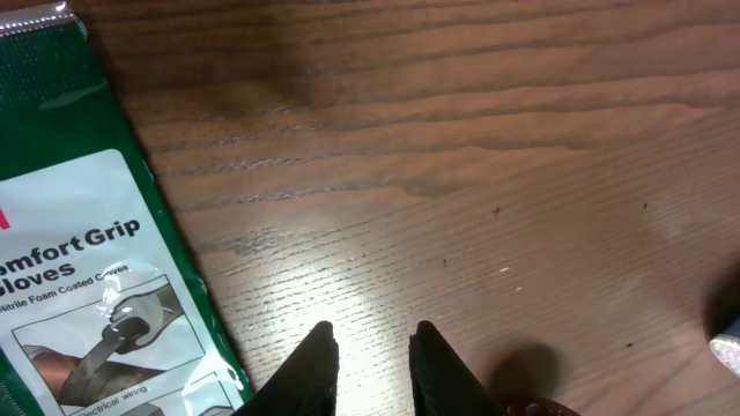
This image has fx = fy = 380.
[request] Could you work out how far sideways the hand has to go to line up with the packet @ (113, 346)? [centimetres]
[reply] left: 9.6 cm
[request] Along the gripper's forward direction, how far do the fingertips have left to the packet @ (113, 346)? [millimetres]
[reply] 31 mm
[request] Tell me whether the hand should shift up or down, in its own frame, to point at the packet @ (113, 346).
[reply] down
